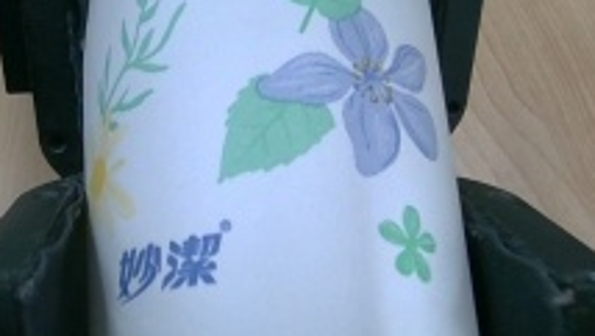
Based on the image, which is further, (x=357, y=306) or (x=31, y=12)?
(x=31, y=12)

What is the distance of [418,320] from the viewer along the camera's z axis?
0.233 feet

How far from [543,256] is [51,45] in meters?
0.080

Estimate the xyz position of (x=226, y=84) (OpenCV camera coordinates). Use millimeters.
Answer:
(-9, -10, 73)

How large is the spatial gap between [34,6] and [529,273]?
83 millimetres

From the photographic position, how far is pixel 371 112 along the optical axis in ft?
0.248

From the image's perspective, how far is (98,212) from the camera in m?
0.078

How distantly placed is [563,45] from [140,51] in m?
0.226

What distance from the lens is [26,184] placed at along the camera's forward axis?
228 mm

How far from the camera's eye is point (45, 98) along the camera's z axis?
10.1 centimetres

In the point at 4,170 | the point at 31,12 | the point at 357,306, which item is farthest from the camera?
the point at 4,170

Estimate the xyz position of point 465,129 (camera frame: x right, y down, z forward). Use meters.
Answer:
(0.062, -0.014, 0.237)

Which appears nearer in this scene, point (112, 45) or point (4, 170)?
point (112, 45)

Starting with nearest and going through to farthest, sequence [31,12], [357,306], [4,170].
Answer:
[357,306] → [31,12] → [4,170]

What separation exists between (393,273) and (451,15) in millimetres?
64

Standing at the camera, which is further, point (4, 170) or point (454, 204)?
point (4, 170)

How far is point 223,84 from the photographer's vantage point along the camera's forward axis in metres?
0.073

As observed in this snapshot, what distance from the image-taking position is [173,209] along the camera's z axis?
7.1cm

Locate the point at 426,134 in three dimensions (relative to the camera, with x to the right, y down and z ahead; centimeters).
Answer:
(1.6, -0.4, 8.0)

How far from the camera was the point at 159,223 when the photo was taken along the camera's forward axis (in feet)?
0.234

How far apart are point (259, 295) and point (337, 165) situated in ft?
0.058

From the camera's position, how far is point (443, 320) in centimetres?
7.3
